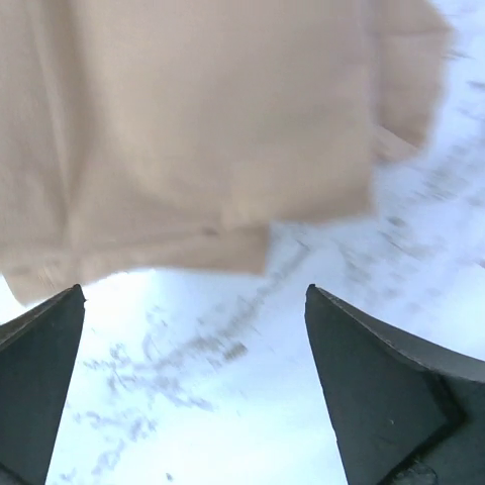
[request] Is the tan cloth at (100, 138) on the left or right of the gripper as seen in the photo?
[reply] Left, as far as I can tell.
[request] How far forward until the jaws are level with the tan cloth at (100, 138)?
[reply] It's 7.7 cm.
